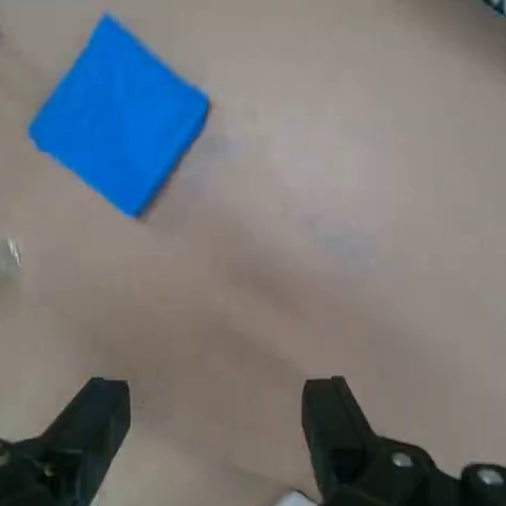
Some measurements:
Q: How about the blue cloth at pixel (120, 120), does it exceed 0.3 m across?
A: no
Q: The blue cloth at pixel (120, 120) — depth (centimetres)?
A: 51.5 cm
